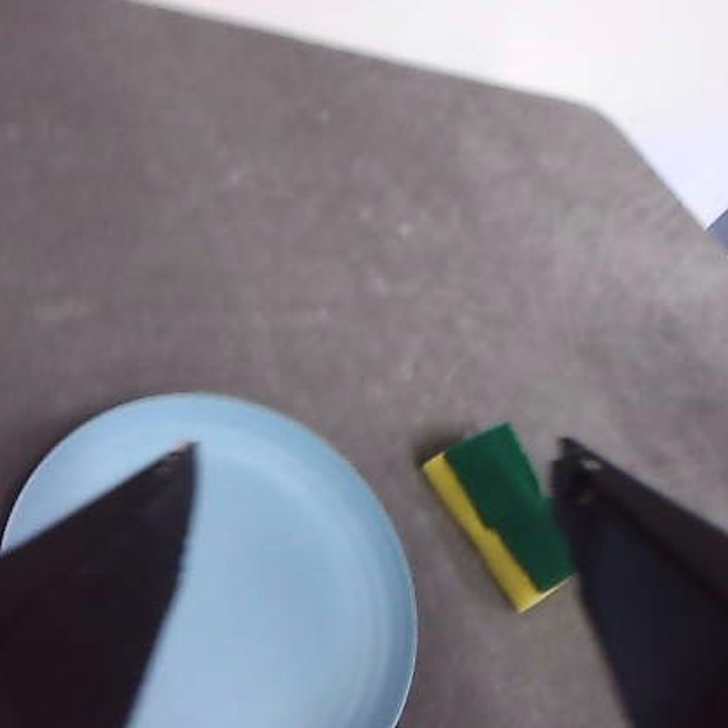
[request] What's the tool-frame vertical offset between the gripper's line and the plate at (262, 572)?
[reply] Down 194 millimeters.
[request] Give the straight-line distance between the sponge at (503, 514) and the tool tip.
[reply] Roughly 377 millimeters.
[request] Compared with the jaws, is the plate at (262, 572) on the left or the right?
[reply] Left.
[request] How far is the plate at (262, 572) from where the picture was taken?
[reply] Roughly 402 millimeters.
